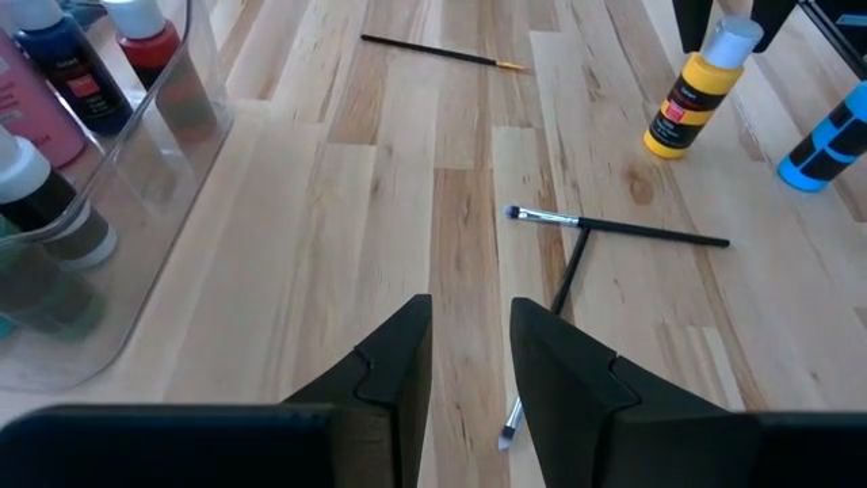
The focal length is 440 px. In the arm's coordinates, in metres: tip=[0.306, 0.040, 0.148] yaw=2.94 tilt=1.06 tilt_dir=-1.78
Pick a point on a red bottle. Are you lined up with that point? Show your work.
Red bottle: pixel (149, 39)
Spot straight below the gripper: (452, 468)
Error right in the image ≈ -0.183 m
Error up in the image ≈ 0.207 m
Image right, in the arm's axes = (cos(yaw), sin(yaw)) = (cos(2.94), sin(2.94)) = (-0.980, 0.200)
Image up, in the arm's axes = (-sin(yaw), cos(yaw)) = (-0.200, -0.980)
Move = error right × image right + error up × image up = -0.183 × (-0.980, 0.200) + 0.207 × (-0.200, -0.980) = (0.138, -0.239) m
New position = tip + move = (0.306, 0.040) + (0.138, -0.239) = (0.444, -0.199) m
Length of the move = √(0.138² + (-0.239)²) = 0.276 m
Lined up (within 0.02 m)? 0.276 ≥ 0.02, so no
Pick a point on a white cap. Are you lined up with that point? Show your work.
White cap: pixel (738, 34)
Spot straight below the gripper: (452, 468)
Error right in the image ≈ 0.174 m
Error up in the image ≈ 0.214 m
Image right, in the arm's axes = (cos(yaw), sin(yaw)) = (cos(2.94), sin(2.94)) = (-0.980, 0.200)
Image up, in the arm's axes = (-sin(yaw), cos(yaw)) = (-0.200, -0.980)
Move = error right × image right + error up × image up = 0.174 × (-0.980, 0.200) + 0.214 × (-0.200, -0.980) = (-0.213, -0.175) m
New position = tip + move = (0.306, 0.040) + (-0.213, -0.175) = (0.093, -0.135) m
Length of the move = √((-0.213)² + (-0.175)²) = 0.276 m
Lined up (within 0.02 m)? 0.276 ≥ 0.02, so no
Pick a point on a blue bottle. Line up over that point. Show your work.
Blue bottle: pixel (52, 39)
Spot straight below the gripper: (452, 468)
Error right in the image ≈ -0.242 m
Error up in the image ≈ 0.208 m
Image right, in the arm's axes = (cos(yaw), sin(yaw)) = (cos(2.94), sin(2.94)) = (-0.980, 0.200)
Image up, in the arm's axes = (-sin(yaw), cos(yaw)) = (-0.200, -0.980)
Move = error right × image right + error up × image up = -0.242 × (-0.980, 0.200) + 0.208 × (-0.200, -0.980) = (0.196, -0.252) m
New position = tip + move = (0.306, 0.040) + (0.196, -0.252) = (0.502, -0.212) m
Length of the move = √(0.196² + (-0.252)²) = 0.319 m
Lined up before the move (within 0.02 m)? 0.319 ≥ 0.02, so no
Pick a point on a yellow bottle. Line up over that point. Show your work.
Yellow bottle: pixel (711, 73)
Spot straight below the gripper: (452, 468)
Error right in the image ≈ 0.170 m
Error up in the image ≈ 0.214 m
Image right, in the arm's axes = (cos(yaw), sin(yaw)) = (cos(2.94), sin(2.94)) = (-0.980, 0.200)
Image up, in the arm's axes = (-sin(yaw), cos(yaw)) = (-0.200, -0.980)
Move = error right × image right + error up × image up = 0.170 × (-0.980, 0.200) + 0.214 × (-0.200, -0.980) = (-0.209, -0.176) m
New position = tip + move = (0.306, 0.040) + (-0.209, -0.176) = (0.097, -0.136) m
Length of the move = √((-0.209)² + (-0.176)²) = 0.273 m
Lined up before the move (within 0.02 m)? 0.273 ≥ 0.02, so no
